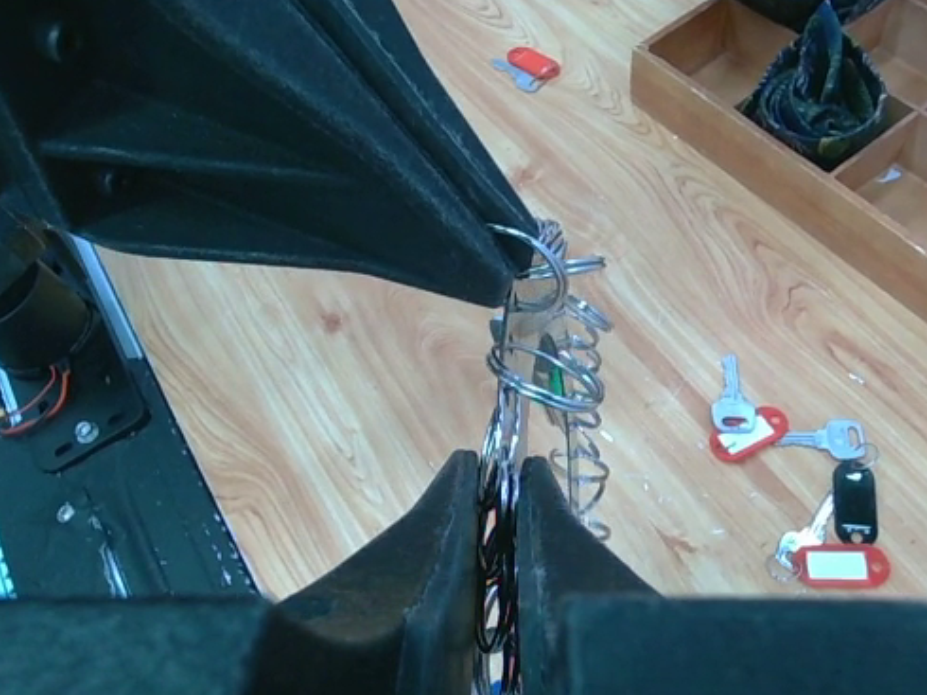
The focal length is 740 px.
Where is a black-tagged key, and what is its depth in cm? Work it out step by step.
Pixel: (856, 523)
Opposite edges: (853, 460), (857, 542)
Size in the image = sqrt((857 - 853)^2 + (542 - 460)^2) = 82 px
True size ≈ 4.4 cm
Depth = focal length * true size / size in the image = 740 * 4.4 / 82 = 39.7 cm
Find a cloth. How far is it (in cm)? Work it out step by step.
Pixel: (818, 97)
Opposite edges: (786, 143), (864, 52)
Size in the image = sqrt((864 - 786)^2 + (143 - 52)^2) = 120 px
True size ≈ 7.4 cm
Depth = focal length * true size / size in the image = 740 * 7.4 / 120 = 45.6 cm
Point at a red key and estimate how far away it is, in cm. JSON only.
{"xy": [542, 67], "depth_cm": 58.3}
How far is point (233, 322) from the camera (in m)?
0.498
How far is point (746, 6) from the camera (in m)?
0.521
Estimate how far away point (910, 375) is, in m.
0.432
